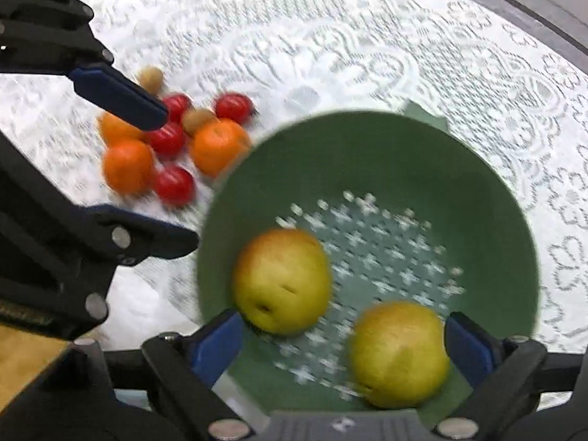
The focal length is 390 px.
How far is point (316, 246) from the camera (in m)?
0.234
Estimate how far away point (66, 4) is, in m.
0.115
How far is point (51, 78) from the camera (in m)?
0.321
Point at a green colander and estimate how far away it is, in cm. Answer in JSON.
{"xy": [409, 214], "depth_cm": 29.7}
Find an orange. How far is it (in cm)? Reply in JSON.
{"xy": [218, 143], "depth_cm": 26.9}
